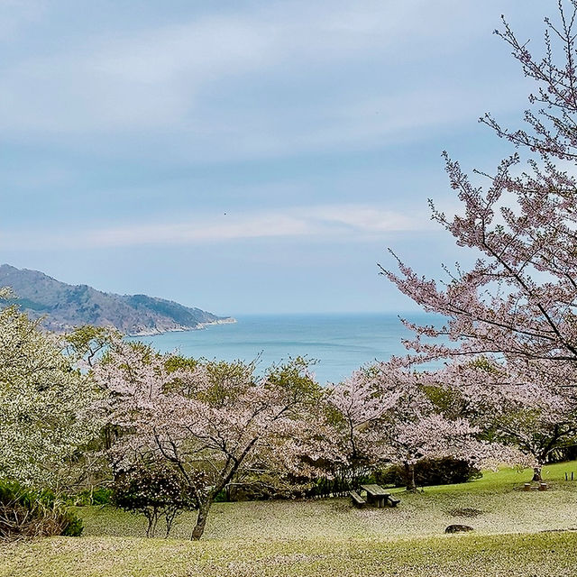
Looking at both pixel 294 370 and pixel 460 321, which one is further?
pixel 294 370

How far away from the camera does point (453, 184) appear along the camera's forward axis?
4191 mm

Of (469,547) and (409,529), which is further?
(409,529)

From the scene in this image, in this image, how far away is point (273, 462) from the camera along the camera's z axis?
369 inches

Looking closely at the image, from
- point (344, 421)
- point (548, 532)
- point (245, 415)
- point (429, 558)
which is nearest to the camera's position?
point (429, 558)

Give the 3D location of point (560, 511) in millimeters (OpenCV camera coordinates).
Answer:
(5347, 4390, 9617)

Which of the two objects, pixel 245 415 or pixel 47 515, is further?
pixel 245 415

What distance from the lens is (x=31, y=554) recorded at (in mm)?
5672

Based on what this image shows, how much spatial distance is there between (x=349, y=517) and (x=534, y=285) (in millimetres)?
7663

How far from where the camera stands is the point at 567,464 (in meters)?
15.5

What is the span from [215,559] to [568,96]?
5808 mm

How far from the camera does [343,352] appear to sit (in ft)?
177

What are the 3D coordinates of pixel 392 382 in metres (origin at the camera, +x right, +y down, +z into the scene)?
(2.65, 2.40, 12.46)

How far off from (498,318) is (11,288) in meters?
8.26

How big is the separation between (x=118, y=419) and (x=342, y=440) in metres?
5.72

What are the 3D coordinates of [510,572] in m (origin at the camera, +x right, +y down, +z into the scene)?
(2.11, 2.69, 4.64)

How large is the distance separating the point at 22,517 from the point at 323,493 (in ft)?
25.4

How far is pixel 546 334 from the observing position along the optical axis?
14.4ft

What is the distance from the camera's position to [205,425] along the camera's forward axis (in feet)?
27.4

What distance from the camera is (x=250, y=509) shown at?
11.1 metres

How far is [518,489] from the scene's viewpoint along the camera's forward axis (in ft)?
38.8

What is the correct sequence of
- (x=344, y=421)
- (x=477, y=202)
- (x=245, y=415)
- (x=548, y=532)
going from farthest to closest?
1. (x=344, y=421)
2. (x=245, y=415)
3. (x=548, y=532)
4. (x=477, y=202)

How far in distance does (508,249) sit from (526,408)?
408 inches
